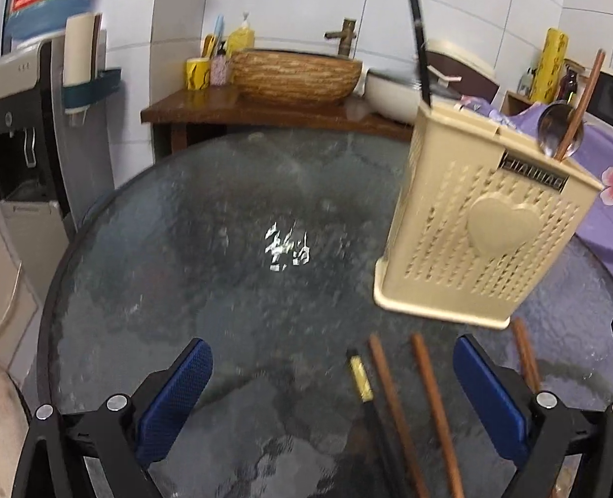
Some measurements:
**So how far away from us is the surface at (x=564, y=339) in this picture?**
22.1 cm

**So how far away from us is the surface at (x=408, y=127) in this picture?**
74.3 cm

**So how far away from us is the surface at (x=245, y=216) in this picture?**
32.7 cm

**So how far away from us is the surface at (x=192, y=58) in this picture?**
89.0 cm

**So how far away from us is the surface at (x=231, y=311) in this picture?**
22.5 cm

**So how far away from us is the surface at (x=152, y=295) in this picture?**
22.6 cm

